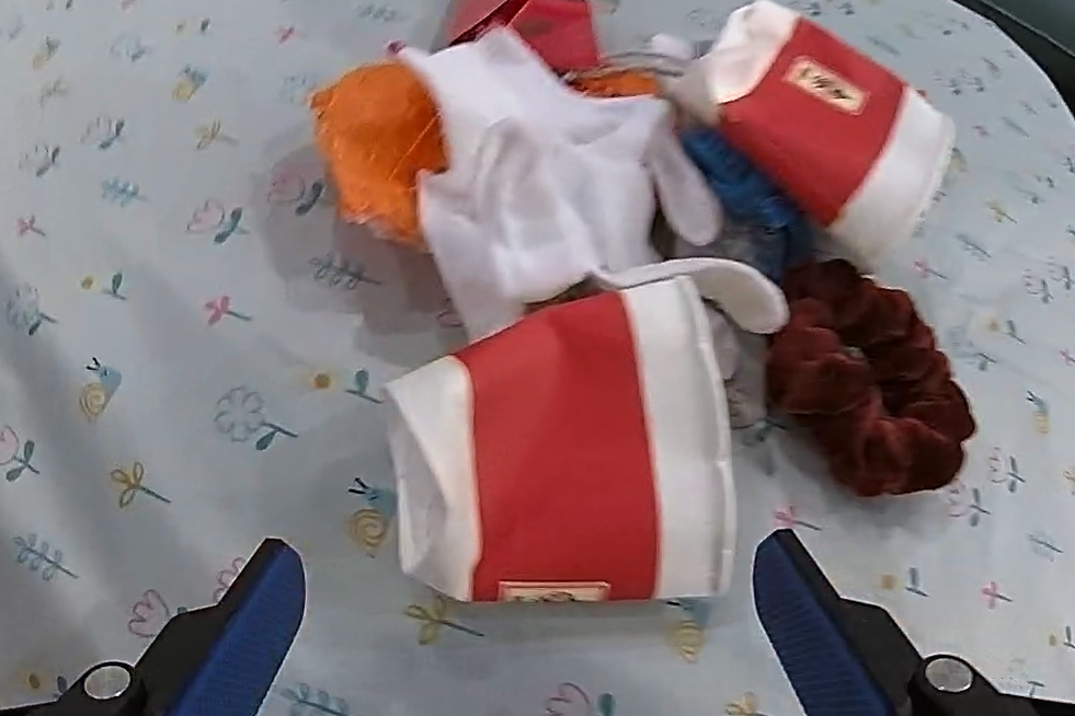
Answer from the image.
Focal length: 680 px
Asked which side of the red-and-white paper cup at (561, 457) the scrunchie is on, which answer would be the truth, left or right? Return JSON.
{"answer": "right"}
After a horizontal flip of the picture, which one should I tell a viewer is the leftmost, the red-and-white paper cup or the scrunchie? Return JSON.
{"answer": "the scrunchie"}
